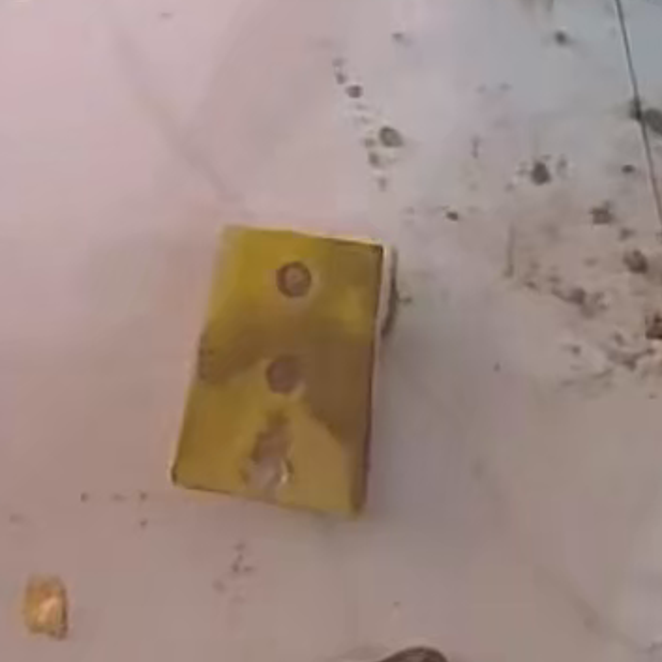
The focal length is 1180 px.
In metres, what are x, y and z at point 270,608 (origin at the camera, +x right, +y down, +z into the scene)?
(-0.024, 0.113, 0.500)

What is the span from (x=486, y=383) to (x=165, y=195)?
0.154 meters

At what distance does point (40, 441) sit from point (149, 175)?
11.9cm

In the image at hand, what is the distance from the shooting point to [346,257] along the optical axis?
455 millimetres

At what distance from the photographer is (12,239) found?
1.660 feet

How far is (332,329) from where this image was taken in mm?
457

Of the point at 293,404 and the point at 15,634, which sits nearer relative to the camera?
the point at 293,404

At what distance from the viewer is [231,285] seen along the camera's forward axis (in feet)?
1.505

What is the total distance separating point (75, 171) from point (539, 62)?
199mm

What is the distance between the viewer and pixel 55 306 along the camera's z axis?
0.506m

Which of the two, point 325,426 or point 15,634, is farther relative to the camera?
point 15,634

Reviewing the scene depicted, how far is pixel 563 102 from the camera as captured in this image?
18.65 inches

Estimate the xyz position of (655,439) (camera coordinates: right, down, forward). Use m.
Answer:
(0.133, 0.045, 0.479)

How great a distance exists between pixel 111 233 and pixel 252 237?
75 mm

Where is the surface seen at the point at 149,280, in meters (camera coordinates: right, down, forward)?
(-0.075, -0.021, 0.497)

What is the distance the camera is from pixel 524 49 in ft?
1.552

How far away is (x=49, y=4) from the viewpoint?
1.630 feet

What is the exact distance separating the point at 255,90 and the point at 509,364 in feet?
0.508

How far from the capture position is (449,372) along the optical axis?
0.485m

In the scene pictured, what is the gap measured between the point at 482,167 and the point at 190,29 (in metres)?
0.136
